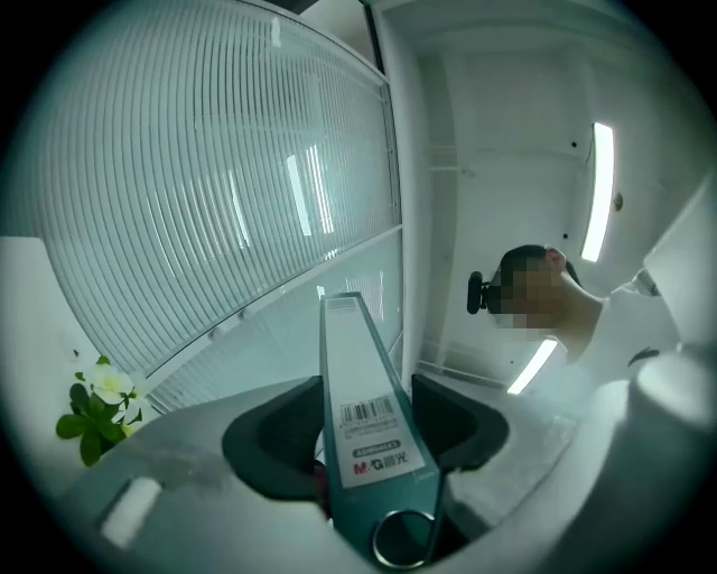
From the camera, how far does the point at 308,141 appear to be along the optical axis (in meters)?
0.473

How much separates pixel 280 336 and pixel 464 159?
220.2 centimetres

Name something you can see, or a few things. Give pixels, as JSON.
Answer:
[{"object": "plant", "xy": [94, 404]}]

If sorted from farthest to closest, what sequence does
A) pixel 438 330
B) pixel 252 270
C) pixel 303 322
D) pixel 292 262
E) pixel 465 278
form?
pixel 438 330 → pixel 465 278 → pixel 303 322 → pixel 292 262 → pixel 252 270

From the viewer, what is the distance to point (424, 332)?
8.454ft

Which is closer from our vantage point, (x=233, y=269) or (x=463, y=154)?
(x=233, y=269)

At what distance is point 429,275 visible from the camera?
2.147 meters

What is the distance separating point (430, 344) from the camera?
104.94 inches

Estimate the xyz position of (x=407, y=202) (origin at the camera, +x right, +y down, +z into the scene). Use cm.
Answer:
(34.0, -66.7, 117.4)

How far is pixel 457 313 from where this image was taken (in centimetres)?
217.9

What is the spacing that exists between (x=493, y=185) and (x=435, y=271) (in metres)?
1.228

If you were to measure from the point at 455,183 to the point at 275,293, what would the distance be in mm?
2031

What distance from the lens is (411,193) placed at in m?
1.226

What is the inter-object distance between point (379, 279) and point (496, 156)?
1795 millimetres

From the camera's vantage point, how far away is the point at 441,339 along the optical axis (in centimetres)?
250.1

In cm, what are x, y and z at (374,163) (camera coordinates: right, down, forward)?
(7.0, -71.7, 82.0)

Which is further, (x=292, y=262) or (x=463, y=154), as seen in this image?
(x=463, y=154)

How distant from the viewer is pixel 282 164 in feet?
1.403
